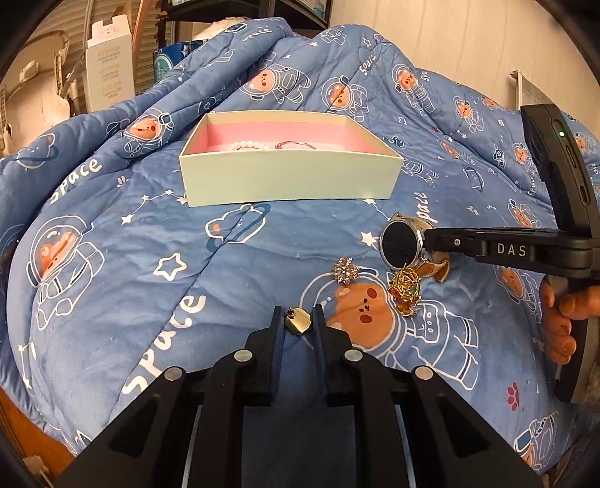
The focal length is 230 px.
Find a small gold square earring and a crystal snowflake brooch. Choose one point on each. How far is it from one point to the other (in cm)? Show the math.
Small gold square earring: pixel (297, 323), depth ~ 11.5 cm
Crystal snowflake brooch: pixel (345, 270), depth ~ 14.5 cm
Difference across the image ~ 3.9 cm
Depth difference = 14.5 - 11.5 = 3.0 cm
Distance = sqrt(difference across the image**2 + depth difference**2) = sqrt(3.9**2 + 3.0**2) = 4.9 cm
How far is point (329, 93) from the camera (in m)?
0.336
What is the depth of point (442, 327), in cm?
12.2
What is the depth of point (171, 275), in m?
0.128
